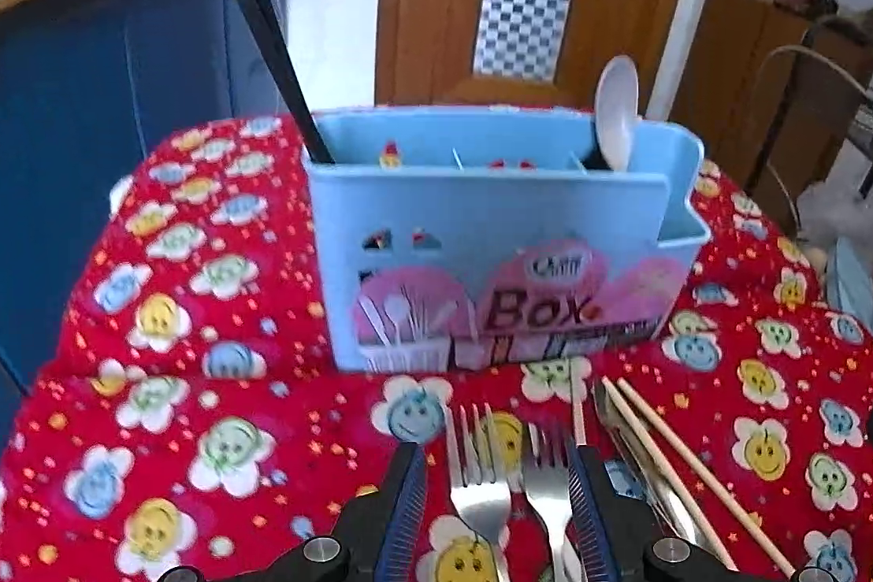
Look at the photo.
Input: In this picture, how far from the camera is the cloth near (191, 423)?
Output: 19.0 cm.
Input: Does the light blue divided utensil holder near (449, 259) measure wider than 30 cm across?
Output: No.
